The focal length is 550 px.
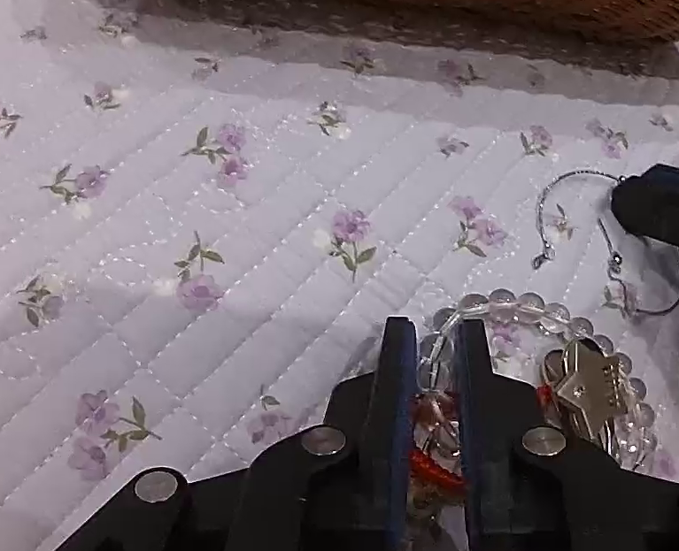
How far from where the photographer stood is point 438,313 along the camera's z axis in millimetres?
134

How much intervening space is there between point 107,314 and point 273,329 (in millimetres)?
38

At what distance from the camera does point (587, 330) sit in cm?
13.9

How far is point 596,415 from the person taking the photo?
0.400ft

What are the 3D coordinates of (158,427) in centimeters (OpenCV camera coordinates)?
(-3.9, 3.3, 10.8)

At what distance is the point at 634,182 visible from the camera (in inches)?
6.08

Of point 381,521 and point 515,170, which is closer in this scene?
point 381,521

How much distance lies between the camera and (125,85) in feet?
0.470

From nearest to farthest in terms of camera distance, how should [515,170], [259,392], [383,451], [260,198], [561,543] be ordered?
[561,543]
[383,451]
[259,392]
[260,198]
[515,170]

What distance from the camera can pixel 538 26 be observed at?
19.9 cm

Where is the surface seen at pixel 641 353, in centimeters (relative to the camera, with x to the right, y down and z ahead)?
(8.5, 2.5, 13.9)

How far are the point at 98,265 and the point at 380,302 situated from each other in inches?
2.68

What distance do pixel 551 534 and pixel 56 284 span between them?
111 mm

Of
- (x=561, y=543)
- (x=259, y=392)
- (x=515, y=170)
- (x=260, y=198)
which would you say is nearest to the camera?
(x=561, y=543)

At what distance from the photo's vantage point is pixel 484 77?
7.09 inches

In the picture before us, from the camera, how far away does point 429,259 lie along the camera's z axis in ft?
0.462

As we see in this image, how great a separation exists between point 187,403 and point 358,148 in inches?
3.32

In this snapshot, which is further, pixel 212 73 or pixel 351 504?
pixel 212 73

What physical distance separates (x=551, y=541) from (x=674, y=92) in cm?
21.6

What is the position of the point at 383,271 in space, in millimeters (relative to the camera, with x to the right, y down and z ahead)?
(11, -1, 136)

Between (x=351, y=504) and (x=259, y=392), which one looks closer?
(x=351, y=504)

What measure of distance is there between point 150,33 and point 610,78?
0.180 m

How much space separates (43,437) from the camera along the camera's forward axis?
0.331ft
